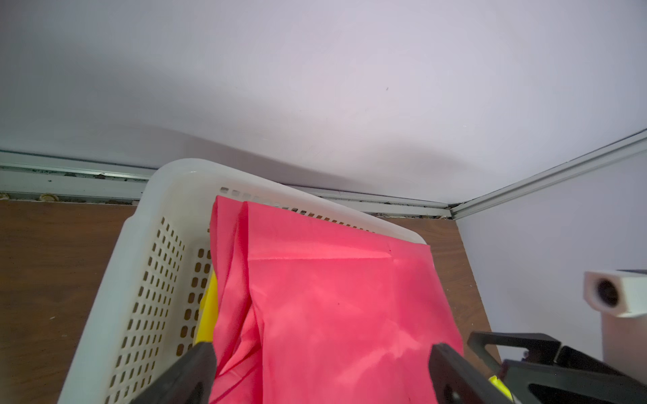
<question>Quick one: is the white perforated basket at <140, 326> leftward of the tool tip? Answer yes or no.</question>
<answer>yes</answer>
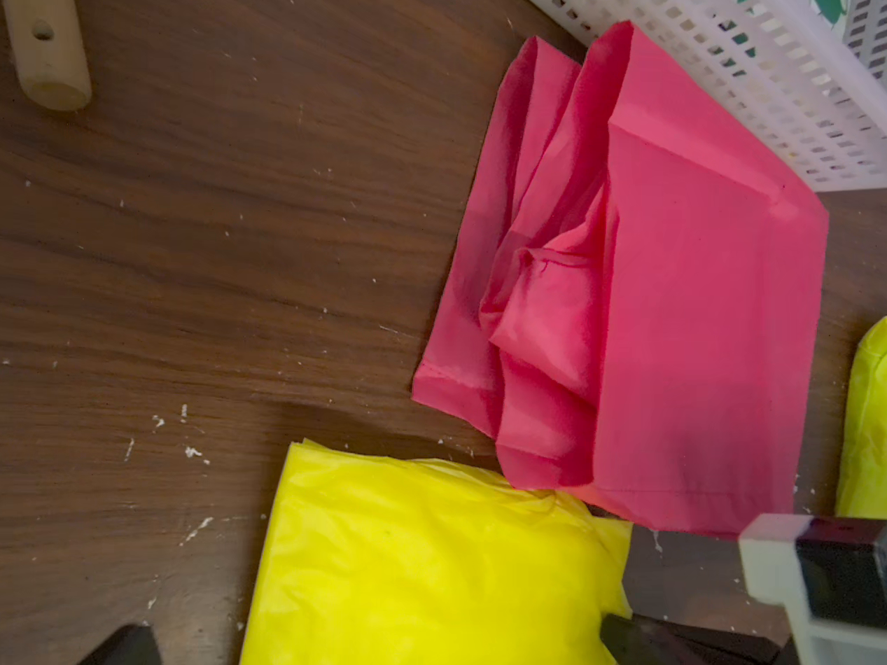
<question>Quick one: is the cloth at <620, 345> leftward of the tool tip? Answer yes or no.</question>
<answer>no</answer>
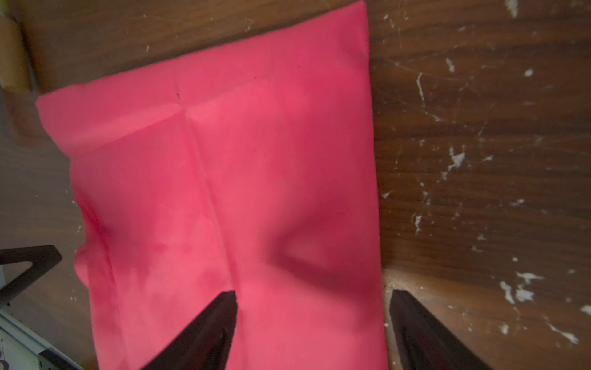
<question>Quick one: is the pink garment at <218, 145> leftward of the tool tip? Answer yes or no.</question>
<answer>yes</answer>
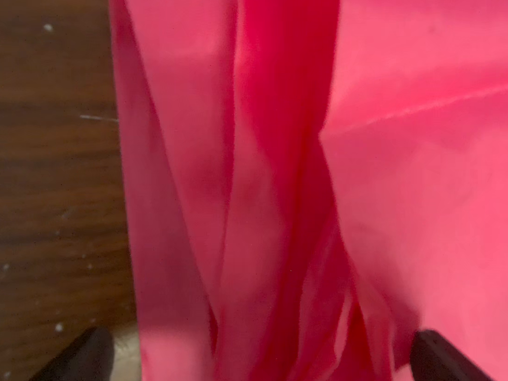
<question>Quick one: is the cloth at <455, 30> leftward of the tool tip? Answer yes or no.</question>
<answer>no</answer>
